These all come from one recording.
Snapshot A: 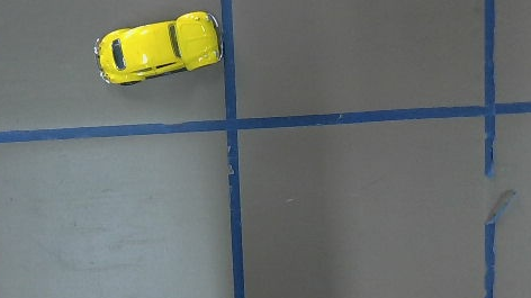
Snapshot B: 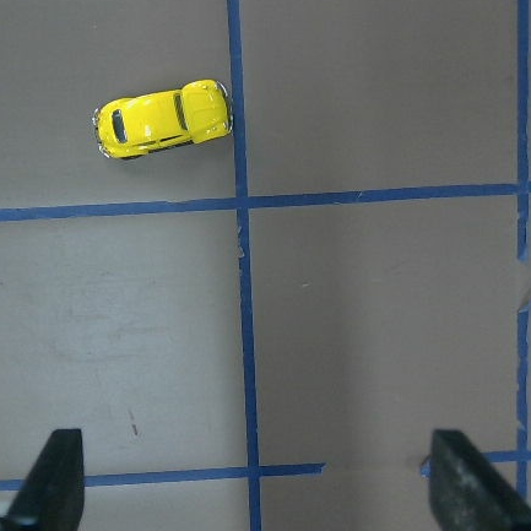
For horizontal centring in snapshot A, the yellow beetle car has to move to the right.
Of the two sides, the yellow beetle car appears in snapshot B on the left.
